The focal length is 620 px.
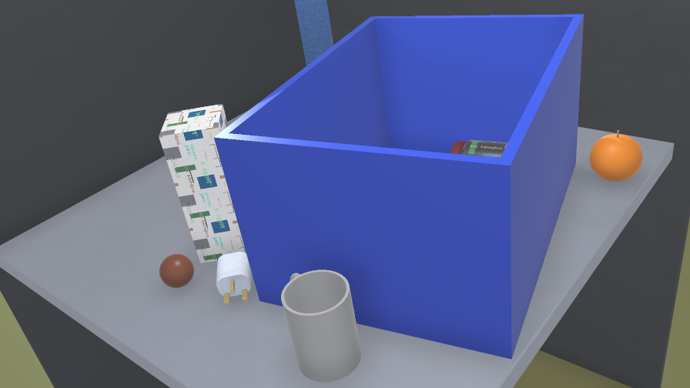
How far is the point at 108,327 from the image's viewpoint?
0.746 metres

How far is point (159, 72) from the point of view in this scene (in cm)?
108.9

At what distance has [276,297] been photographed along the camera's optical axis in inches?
28.70

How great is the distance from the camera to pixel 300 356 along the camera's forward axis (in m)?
0.620

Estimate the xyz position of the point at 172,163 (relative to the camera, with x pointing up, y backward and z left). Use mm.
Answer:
(37, -753, 209)

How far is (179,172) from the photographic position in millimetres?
759

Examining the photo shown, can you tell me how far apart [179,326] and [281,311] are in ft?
0.400

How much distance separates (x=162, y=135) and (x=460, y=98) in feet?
1.434

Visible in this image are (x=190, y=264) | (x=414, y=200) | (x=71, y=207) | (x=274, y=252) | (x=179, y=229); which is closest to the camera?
(x=414, y=200)

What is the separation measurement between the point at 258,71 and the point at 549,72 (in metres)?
0.735

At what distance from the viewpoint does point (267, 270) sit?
710 millimetres

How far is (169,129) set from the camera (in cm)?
74.5

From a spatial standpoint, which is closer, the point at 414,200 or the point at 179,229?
the point at 414,200

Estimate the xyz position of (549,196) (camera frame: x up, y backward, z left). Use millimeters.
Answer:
(-3, -715, -235)

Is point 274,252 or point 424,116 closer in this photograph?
point 274,252

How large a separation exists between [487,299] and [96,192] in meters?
0.729

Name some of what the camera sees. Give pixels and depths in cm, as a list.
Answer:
- charger [233, 275]: 74.5 cm
- mug [324, 331]: 59.0 cm
- box [202, 179]: 76.7 cm
- ball [176, 270]: 76.8 cm

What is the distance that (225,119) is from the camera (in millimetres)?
794
